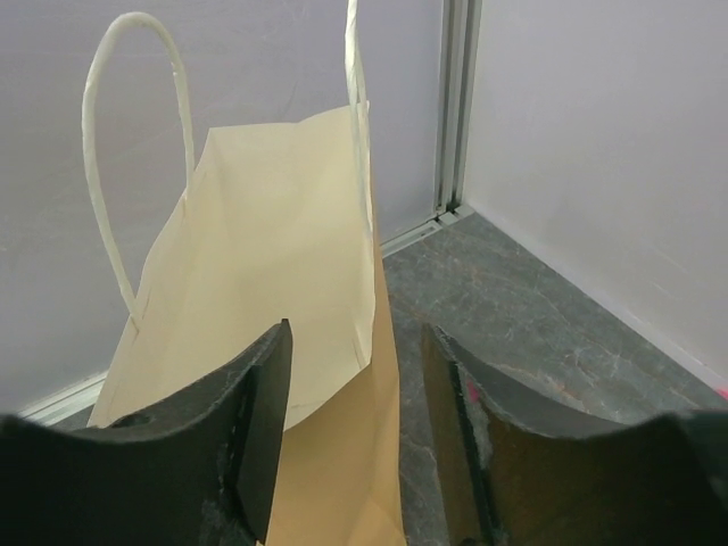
**Which one is closer to the lens, the point at x=520, y=25 or the point at x=524, y=415, in this image?**
the point at x=524, y=415

**Along the viewing direction, how far away is the point at x=571, y=44, in inches? Round it.**
around 16 inches

**Report the point-to-point distance between the point at x=524, y=415 and the point at x=262, y=36. Answer in inches. Round it.**
around 17 inches

**Which would the camera see as farther away: the point at x=212, y=75 or the point at x=56, y=345?**
the point at x=56, y=345

**What's the depth of the point at x=706, y=344 in this frame, in inches? Round it.**
around 17 inches

**26 inches — is the point at x=262, y=36 closer than that to the camera? True or false?**
true

**The point at x=520, y=25 from the point at x=706, y=344, distance, in inches? Round it.**
around 14 inches

